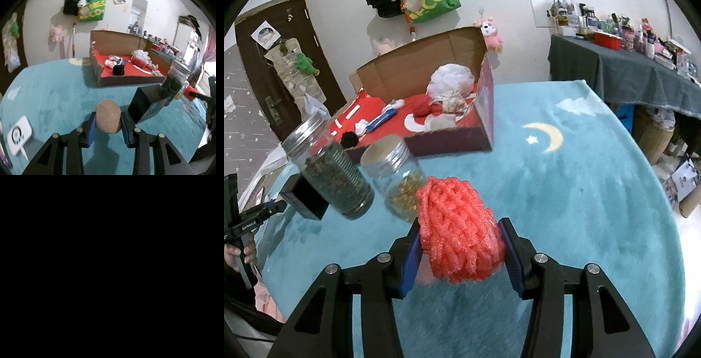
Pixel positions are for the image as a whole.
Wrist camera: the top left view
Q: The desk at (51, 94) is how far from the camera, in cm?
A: It's 18.1 cm away.
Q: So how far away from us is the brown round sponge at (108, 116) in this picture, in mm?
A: Maybe 107 mm.
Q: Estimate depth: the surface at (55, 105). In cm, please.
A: It's 16.0 cm away.
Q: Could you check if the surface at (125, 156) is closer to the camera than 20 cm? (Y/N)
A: Y.
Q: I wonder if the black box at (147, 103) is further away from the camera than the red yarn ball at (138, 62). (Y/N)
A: N.
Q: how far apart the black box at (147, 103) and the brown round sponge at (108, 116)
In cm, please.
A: 6.4 cm
